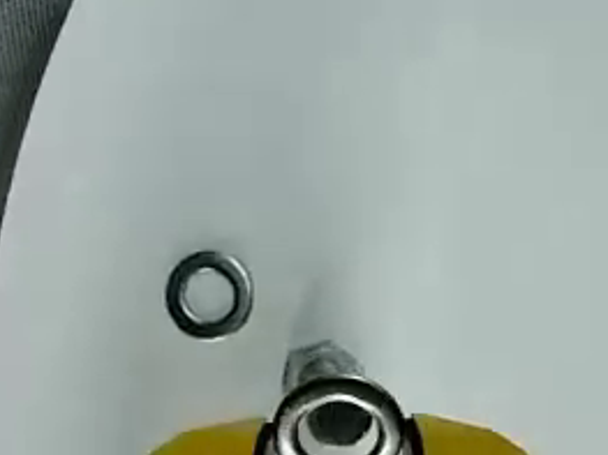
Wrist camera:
<question>What's the length of the vector from the counter @ [588, 118] to the point at [223, 79]?</question>
<answer>18.7 cm</answer>
<question>what is distance between the spare washer @ [211, 294] and the point at [493, 299]</question>
<answer>12.3 cm</answer>
<question>Distance, the point at [551, 282] to the point at [324, 112]?</question>
<answer>13.3 cm</answer>
<question>How much distance separates the camera from the counter @ [588, 118]?</question>
<answer>22.1 cm</answer>
